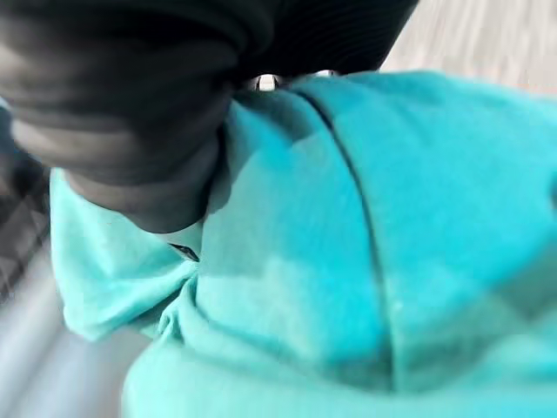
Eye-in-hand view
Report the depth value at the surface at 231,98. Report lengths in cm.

7.8 centimeters.

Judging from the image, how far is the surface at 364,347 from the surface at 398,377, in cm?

Roughly 1.1 centimeters in a straight line.

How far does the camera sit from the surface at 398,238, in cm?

Roughly 7.3 centimeters.

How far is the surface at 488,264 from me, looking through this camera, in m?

It's 0.073 meters away.

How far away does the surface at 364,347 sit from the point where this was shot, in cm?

Roughly 7.0 centimeters from the viewpoint.

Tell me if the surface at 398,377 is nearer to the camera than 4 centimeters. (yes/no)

No.

